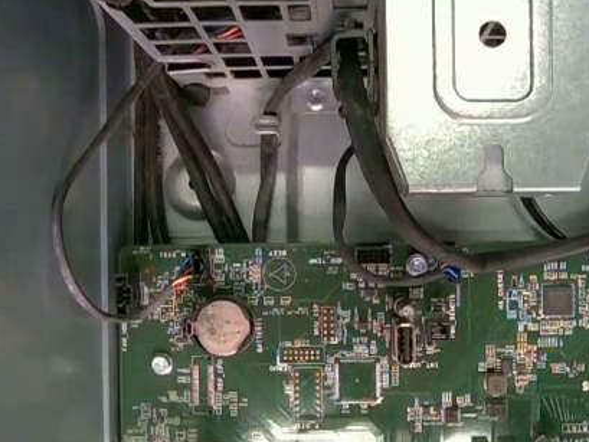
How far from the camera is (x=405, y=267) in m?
0.206

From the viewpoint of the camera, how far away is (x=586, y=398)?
197mm

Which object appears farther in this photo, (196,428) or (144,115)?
(144,115)

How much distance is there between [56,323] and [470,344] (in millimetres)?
140

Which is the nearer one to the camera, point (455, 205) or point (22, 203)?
point (22, 203)

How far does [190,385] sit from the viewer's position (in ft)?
0.692

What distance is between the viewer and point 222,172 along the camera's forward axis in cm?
23.2

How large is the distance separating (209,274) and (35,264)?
6.2 centimetres

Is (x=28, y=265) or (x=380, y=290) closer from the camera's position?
(x=28, y=265)

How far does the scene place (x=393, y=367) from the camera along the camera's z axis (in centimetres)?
20.4

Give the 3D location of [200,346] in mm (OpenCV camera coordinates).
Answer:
(-33, 45, 205)

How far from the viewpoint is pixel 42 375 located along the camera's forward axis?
0.168 metres

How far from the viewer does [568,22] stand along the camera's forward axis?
0.126 m

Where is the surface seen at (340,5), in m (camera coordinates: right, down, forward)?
(0.013, -0.058, 0.156)

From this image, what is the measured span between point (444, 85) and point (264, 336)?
119 millimetres

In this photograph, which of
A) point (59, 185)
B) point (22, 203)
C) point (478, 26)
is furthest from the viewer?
point (59, 185)

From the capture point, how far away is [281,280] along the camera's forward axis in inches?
8.27

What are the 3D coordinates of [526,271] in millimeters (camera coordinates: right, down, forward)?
(85, 18, 202)

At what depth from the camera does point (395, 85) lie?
129 mm

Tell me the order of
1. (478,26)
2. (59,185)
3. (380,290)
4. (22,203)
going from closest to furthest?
1. (478,26)
2. (22,203)
3. (59,185)
4. (380,290)

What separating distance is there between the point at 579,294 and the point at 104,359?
175mm

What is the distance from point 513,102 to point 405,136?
0.025 meters

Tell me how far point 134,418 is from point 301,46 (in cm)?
14.6
